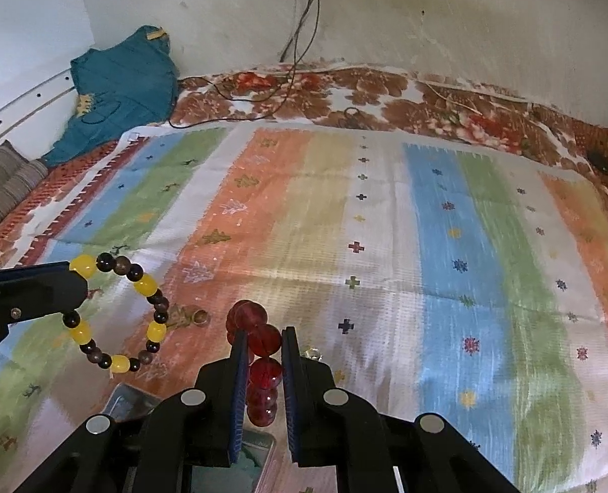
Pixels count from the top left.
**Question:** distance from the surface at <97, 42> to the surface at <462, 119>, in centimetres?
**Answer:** Just about 136.8 centimetres.

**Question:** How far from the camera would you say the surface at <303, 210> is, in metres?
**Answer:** Maybe 0.457 metres.

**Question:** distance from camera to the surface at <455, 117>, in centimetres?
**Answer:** Maybe 67.8 centimetres.

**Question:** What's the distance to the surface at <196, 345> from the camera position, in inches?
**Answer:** About 12.0 inches.

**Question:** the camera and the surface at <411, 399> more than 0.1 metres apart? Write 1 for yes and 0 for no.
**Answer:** 1

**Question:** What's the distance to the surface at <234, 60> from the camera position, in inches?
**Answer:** The camera is 35.2 inches from the surface at <234, 60>.

